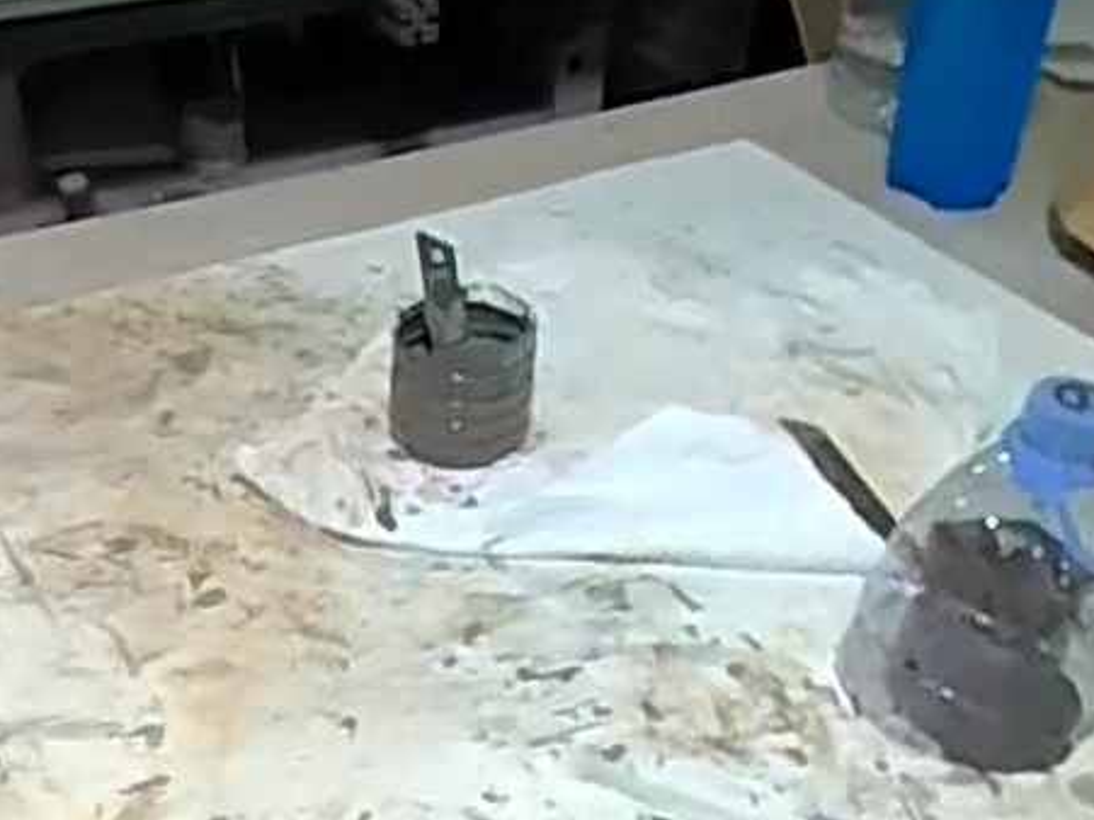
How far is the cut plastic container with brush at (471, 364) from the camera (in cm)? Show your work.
Edges: (450, 243), (434, 466)
True span parallel to the image plane ≈ 10.1 cm
Apparent span = √((450 - 434)² + (466 - 243)²) = 224 px
Focal length ≈ 1580 px
Depth = focal length × true span / apparent span = 1580 × 10.1 / 224 = 71.2 cm
